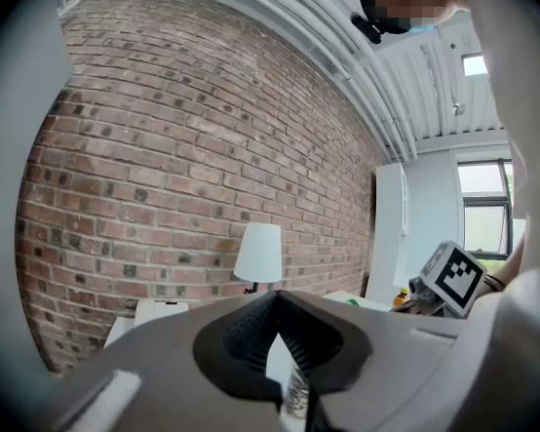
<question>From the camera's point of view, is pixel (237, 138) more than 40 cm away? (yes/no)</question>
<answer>Yes</answer>
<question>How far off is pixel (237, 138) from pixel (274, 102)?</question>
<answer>33.0 cm</answer>
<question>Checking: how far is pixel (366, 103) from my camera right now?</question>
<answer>116.8 cm</answer>
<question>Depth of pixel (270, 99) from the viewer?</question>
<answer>64.3 cm</answer>
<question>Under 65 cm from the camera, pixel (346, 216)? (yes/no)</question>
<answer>No</answer>
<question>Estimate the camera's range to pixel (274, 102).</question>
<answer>65.5 cm</answer>
